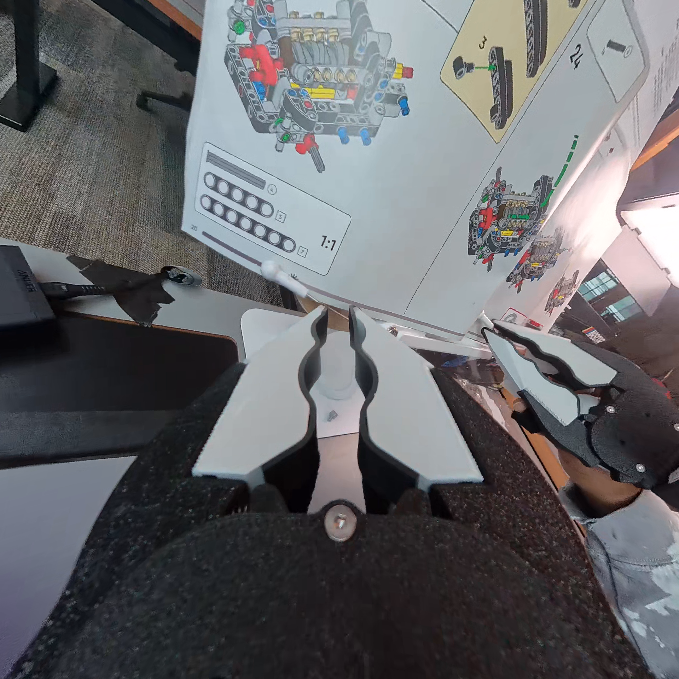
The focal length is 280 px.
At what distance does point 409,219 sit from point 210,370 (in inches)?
8.92

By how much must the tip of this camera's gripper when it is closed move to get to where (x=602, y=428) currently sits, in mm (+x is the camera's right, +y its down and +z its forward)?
(206, 84, 71)

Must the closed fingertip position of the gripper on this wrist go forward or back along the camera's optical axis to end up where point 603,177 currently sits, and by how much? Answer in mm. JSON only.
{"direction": "forward", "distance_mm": 87}

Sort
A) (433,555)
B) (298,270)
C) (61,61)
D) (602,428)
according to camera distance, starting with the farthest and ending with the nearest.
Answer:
(61,61)
(602,428)
(298,270)
(433,555)

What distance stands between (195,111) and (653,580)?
459 mm

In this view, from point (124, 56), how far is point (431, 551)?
2.921 m

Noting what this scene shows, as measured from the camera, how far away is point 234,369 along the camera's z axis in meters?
0.094

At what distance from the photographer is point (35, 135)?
3.617 feet

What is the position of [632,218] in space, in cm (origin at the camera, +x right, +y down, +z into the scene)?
(48.3, -19.9, 47.0)

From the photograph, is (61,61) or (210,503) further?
(61,61)

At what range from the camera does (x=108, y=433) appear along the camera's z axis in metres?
0.204

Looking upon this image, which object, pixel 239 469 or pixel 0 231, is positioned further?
pixel 0 231

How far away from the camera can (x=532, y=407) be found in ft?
0.798

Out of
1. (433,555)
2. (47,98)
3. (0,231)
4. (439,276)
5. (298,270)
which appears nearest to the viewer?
(433,555)

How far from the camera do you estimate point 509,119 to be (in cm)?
15.1

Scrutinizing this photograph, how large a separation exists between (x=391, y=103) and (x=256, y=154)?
0.065 meters

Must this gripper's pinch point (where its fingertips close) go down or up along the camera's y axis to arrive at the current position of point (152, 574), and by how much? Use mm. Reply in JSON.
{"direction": "down", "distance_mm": 52}

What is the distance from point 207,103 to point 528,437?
824 millimetres

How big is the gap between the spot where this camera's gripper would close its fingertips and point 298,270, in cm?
3.2

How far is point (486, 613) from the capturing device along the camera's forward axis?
0.136ft

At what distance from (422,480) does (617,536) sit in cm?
32.9

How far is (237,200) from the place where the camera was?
0.138 meters

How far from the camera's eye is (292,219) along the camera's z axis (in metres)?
0.142

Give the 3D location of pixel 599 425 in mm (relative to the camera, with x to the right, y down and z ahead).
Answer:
(205, 68, 225)

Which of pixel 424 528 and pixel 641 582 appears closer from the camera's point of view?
pixel 424 528

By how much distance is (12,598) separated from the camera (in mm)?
145

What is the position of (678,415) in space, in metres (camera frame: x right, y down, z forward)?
(0.260, 0.058, 0.218)
